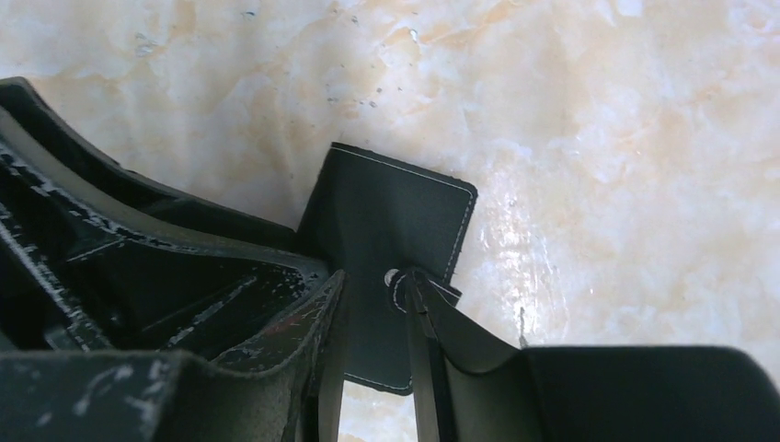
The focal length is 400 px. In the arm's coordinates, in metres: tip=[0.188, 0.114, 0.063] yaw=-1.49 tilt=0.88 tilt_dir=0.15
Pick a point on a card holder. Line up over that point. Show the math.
Card holder: at (386, 212)
Where the gripper would land: (388, 267)
Offset right in the picture ~ -0.001 m
Offset up in the picture ~ 0.025 m
Picture right, in the arm's axes = (cos(yaw), sin(yaw)) = (cos(-1.49), sin(-1.49)) = (0.081, -0.997)
Picture up, in the arm's axes = (-sin(yaw), cos(yaw)) = (0.997, 0.081)
Move = offset right * picture right + offset up * picture up = -0.001 * (0.081, -0.997) + 0.025 * (0.997, 0.081) = (0.025, 0.003) m
New position = tip + move = (0.188, 0.114) + (0.025, 0.003) = (0.213, 0.117) m
Length of the move = sqrt(0.025**2 + 0.003**2) = 0.025 m
Lined up before moving (within 0.02 m)? 0.025 >= 0.02, so no
